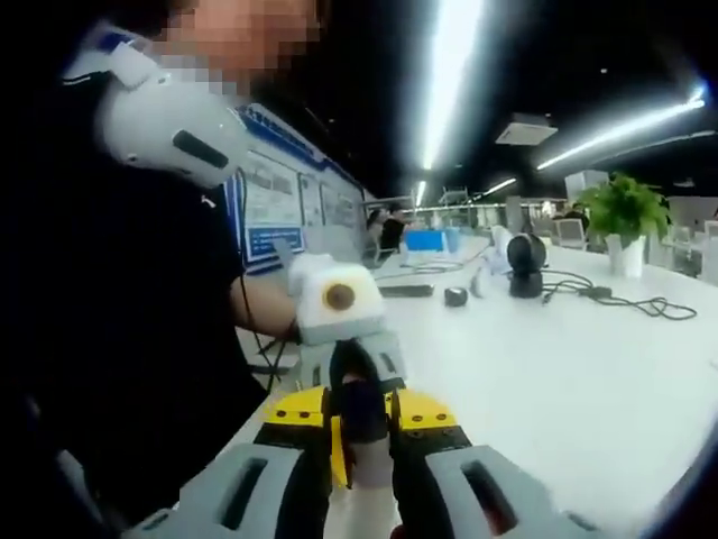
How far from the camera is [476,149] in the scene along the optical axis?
382.2cm

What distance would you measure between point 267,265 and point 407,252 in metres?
1.310

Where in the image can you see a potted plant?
(627,219)

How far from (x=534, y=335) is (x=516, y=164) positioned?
5.380 meters

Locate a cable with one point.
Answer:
(628,302)

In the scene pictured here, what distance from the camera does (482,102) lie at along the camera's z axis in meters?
2.255

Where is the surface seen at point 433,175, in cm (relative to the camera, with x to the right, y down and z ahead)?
(149.0, -242.1, 517.8)

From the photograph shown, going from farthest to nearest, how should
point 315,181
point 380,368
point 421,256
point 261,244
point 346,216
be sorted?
point 346,216 > point 315,181 > point 261,244 > point 421,256 > point 380,368

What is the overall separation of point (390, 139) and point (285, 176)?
2.147 m

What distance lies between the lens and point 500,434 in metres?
0.134

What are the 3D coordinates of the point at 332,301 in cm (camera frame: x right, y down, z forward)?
(-3.3, 2.1, 20.3)

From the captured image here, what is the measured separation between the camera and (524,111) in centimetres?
221.4

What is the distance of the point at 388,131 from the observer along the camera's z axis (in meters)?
3.287

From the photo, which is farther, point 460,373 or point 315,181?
point 315,181

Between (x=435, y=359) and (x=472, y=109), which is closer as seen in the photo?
(x=435, y=359)

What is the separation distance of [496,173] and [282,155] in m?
4.443

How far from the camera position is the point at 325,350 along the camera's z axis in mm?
192

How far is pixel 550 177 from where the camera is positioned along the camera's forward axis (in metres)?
3.655

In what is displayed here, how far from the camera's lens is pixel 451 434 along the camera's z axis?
0.066m
